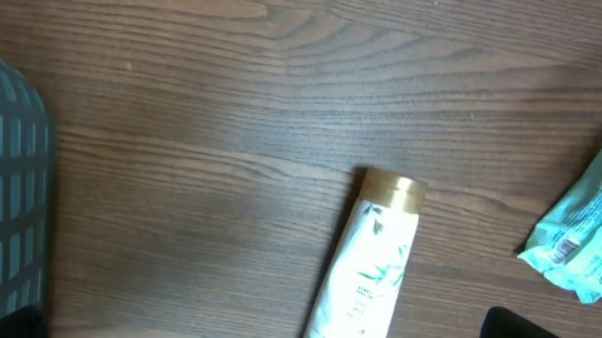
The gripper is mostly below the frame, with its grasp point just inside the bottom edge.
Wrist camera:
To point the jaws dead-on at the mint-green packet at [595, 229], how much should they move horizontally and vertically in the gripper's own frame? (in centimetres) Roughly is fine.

29 cm to the right, then 11 cm down.

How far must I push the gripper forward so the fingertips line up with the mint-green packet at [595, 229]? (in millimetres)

Approx. 220 mm.

